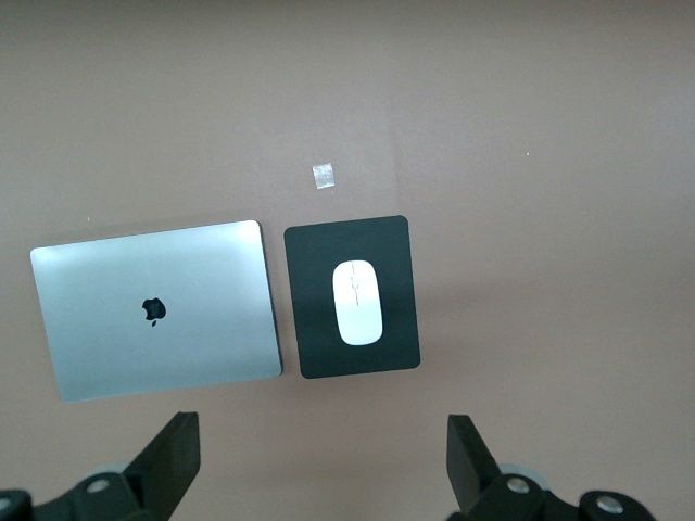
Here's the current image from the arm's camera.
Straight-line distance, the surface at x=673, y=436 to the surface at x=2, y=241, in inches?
about 37.3 in

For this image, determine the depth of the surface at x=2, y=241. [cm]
about 55.2 cm

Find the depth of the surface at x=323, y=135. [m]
about 0.535 m

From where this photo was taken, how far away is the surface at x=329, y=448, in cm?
about 58.4 cm

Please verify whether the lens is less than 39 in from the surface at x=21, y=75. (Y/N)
Y

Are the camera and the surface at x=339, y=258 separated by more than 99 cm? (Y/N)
N

